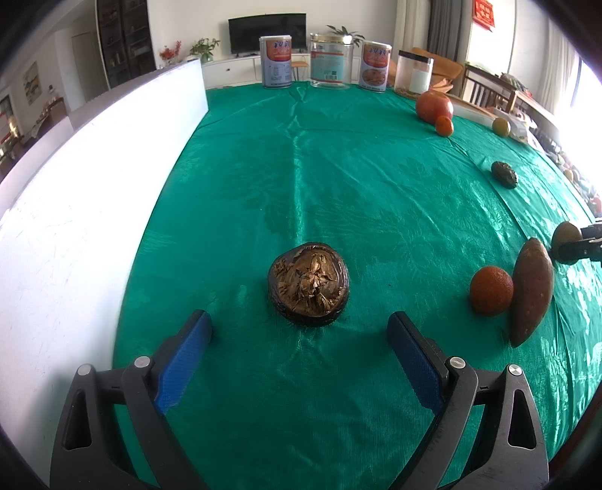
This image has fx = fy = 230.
* **closer to viewer the spot at pixel x=180, y=101 vs the dark brown wrinkled fruit at x=309, y=288:** The dark brown wrinkled fruit at x=309, y=288.
* **the spot at pixel x=307, y=386 depth value:** 9.6 cm.
* **true distance the spot at pixel x=453, y=258 to the dark brown wrinkled fruit at x=309, y=288:** 11.4 cm.
* **the spot at pixel x=498, y=259 distance from the spot at pixel x=311, y=120:** 26.8 cm.
* **farther target (the spot at pixel x=424, y=179, the spot at pixel x=311, y=120):** The spot at pixel x=311, y=120.
* **further back: the spot at pixel x=453, y=258 or the spot at pixel x=218, y=184:** The spot at pixel x=218, y=184.
* **the spot at pixel x=498, y=259 distance to camera:** 13.8 cm.
